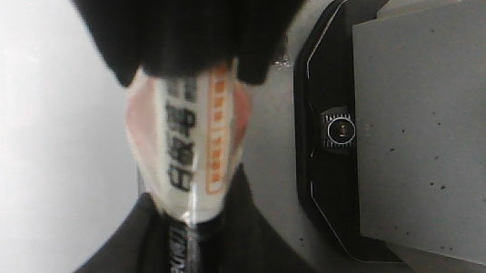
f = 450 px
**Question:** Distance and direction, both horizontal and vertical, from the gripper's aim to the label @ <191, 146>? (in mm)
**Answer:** left: 1 millimeter and up: 36 millimeters

